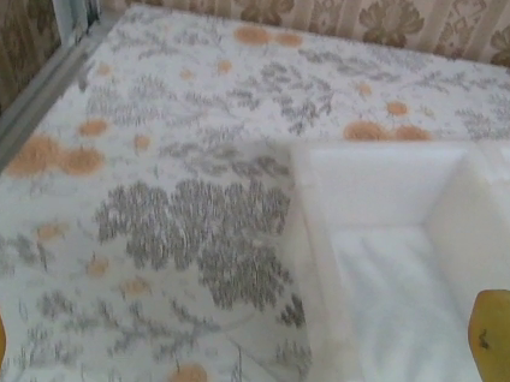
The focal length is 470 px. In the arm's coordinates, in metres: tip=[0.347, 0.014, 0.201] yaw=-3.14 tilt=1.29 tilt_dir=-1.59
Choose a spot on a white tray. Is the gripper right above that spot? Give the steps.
White tray: pixel (319, 219)
Spot straight below the gripper: below the picture
Offset right in the picture ≈ 0.053 m
Offset up in the picture ≈ 0.111 m
Picture right, in the arm's axes = (cos(yaw), sin(yaw)) = (cos(-3.14), sin(-3.14)) = (-1.000, -0.002)
Picture up, in the arm's axes = (-sin(yaw), cos(yaw)) = (0.002, -1.000)
Move = offset right × picture right + offset up × picture up = 0.053 × (-1.000, -0.002) + 0.111 × (0.002, -1.000) = (-0.053, -0.111) m
New position = tip + move = (0.347, 0.014) + (-0.053, -0.111) = (0.294, -0.097) m
Distance to move = √((-0.053)² + (-0.111)²) = 0.123 m
Lined up (within 0.02 m)? 0.123 ≥ 0.02, so no
